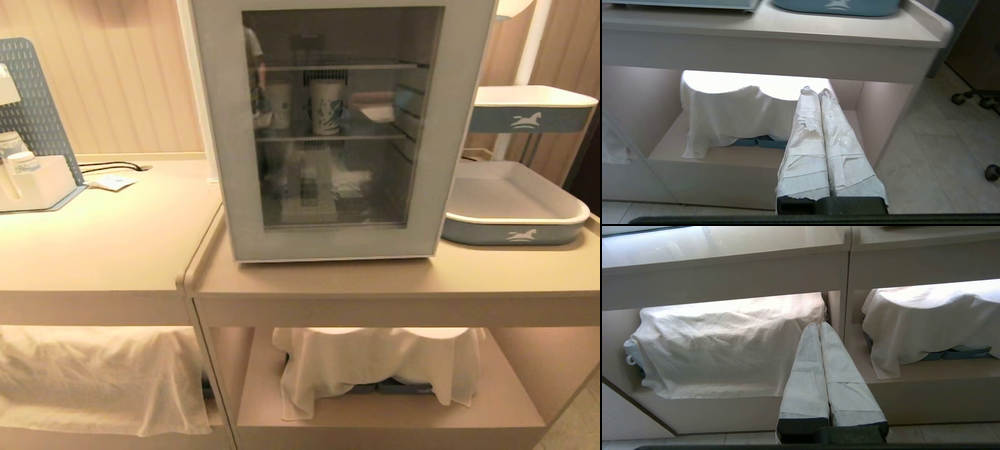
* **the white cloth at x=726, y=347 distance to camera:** 74 cm
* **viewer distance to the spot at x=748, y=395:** 77 cm
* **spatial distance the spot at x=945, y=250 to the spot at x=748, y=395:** 72 cm
